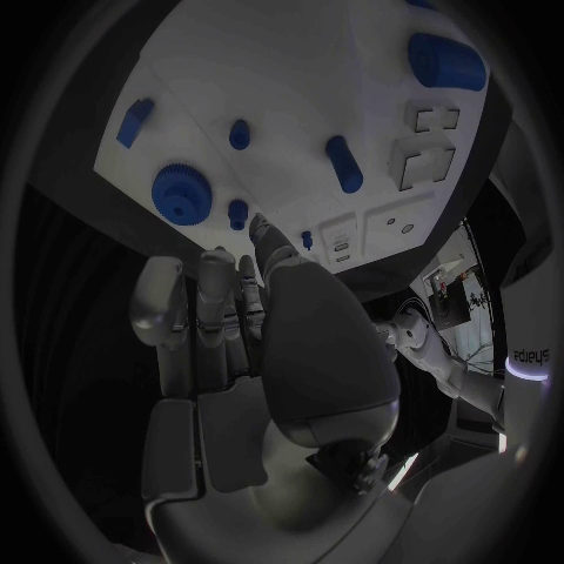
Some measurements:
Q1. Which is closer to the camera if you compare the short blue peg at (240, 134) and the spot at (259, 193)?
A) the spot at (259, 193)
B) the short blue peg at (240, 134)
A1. B

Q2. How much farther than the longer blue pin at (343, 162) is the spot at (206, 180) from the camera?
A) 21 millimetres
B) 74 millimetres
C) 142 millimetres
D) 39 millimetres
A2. D

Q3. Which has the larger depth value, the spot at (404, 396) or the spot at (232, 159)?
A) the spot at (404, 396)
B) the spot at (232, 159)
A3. A

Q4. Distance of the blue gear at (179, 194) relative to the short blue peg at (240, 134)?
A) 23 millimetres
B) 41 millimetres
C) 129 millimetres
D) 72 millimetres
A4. D

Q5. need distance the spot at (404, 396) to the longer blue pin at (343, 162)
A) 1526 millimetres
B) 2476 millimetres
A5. A

